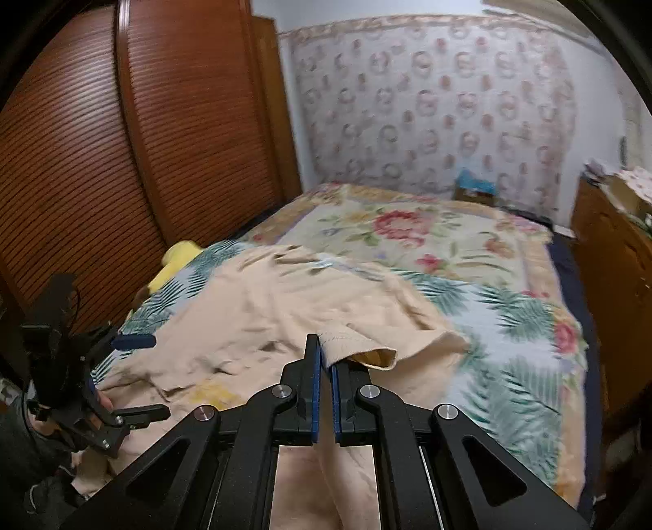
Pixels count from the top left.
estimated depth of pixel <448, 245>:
33 inches.
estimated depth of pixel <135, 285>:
30 inches.
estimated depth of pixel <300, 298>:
13 inches.
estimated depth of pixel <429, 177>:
67 inches.
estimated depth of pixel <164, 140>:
27 inches.
